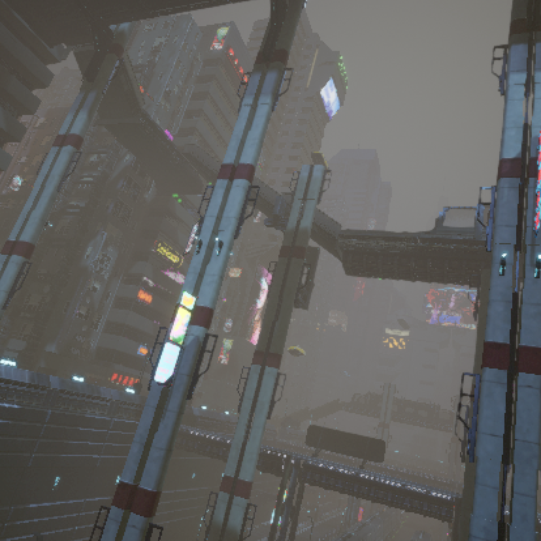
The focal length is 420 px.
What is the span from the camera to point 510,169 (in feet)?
62.1

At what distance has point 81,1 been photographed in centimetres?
3385

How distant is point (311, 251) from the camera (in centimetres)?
4111

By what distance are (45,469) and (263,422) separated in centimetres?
1499

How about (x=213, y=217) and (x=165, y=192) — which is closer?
(x=213, y=217)

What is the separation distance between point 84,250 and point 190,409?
66.8 ft

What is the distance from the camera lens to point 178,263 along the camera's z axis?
5498 cm

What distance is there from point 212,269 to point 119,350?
96.0ft

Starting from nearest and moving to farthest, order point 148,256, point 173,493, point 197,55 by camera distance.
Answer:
point 173,493, point 148,256, point 197,55

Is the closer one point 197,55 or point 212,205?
point 212,205

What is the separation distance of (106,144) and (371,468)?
2231 inches

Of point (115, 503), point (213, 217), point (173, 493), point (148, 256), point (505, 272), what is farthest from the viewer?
point (148, 256)

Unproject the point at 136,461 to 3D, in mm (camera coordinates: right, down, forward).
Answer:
(-6328, 9187, 20077)

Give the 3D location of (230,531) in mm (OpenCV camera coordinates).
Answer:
(-2602, 17440, 27281)

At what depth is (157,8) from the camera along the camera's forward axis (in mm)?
33158

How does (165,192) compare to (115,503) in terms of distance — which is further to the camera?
(165,192)

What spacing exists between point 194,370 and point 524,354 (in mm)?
15104

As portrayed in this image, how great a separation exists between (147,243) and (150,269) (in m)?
3.24

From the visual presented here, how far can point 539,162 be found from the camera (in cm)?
1793

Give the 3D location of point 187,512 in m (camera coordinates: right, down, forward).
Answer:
(-8.67, 25.75, 43.77)

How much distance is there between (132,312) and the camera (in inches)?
1915

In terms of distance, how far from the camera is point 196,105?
193 feet

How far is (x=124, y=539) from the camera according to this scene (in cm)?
1873
